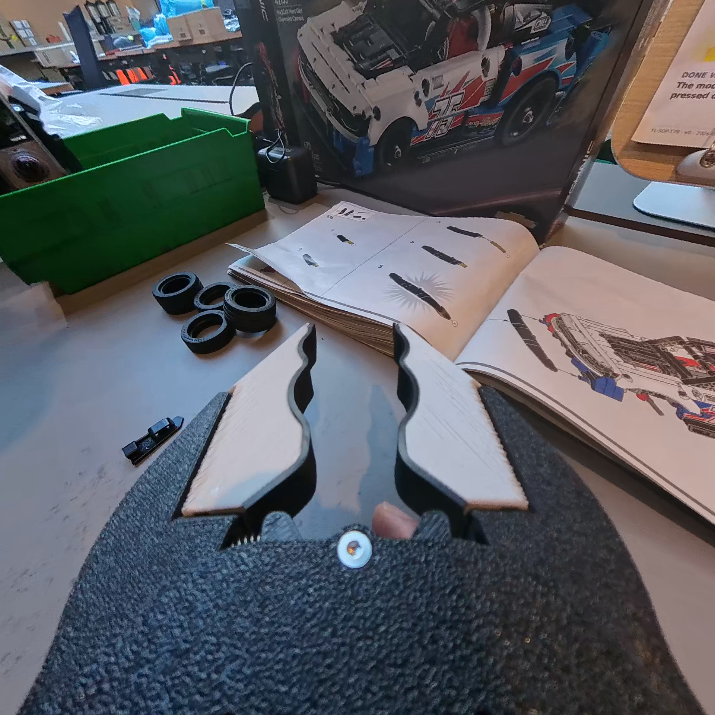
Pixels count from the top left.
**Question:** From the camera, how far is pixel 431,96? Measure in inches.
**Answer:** 11.8

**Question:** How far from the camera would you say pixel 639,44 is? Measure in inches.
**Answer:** 8.3

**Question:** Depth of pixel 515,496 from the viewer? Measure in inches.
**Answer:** 2.5

